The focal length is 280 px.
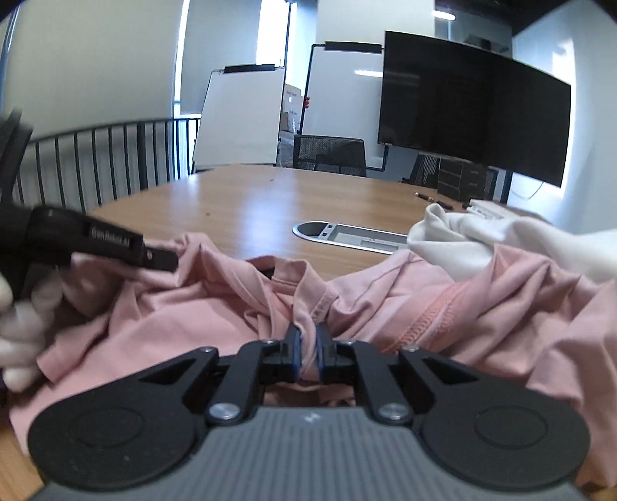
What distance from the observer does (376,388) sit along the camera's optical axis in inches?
2.73

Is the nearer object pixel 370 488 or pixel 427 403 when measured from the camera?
pixel 370 488

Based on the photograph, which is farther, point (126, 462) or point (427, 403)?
point (427, 403)

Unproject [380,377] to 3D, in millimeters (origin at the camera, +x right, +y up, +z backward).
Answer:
(20, -31, -76)

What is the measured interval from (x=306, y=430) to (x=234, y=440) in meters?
0.015

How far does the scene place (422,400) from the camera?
0.068 meters

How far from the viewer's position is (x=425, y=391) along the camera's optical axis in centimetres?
6.8

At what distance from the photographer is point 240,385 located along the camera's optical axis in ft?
0.231

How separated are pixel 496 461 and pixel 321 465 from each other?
0.110 ft

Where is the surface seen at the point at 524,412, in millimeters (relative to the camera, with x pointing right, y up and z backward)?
(51, -35, -47)

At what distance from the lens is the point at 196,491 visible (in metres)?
0.034

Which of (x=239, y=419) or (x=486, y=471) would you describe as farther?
(x=239, y=419)

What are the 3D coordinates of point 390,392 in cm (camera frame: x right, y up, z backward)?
(2.1, -3.2, -6.7)

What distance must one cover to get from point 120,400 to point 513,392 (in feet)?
0.327

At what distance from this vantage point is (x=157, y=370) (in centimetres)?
7.7

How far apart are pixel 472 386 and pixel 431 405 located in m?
0.013

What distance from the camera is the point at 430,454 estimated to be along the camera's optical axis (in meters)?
0.044

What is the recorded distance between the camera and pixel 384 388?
0.225 ft

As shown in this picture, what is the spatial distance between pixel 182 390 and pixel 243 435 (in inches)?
0.90

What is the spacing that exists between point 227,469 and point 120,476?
0.020 metres

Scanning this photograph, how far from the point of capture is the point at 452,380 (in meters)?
0.077
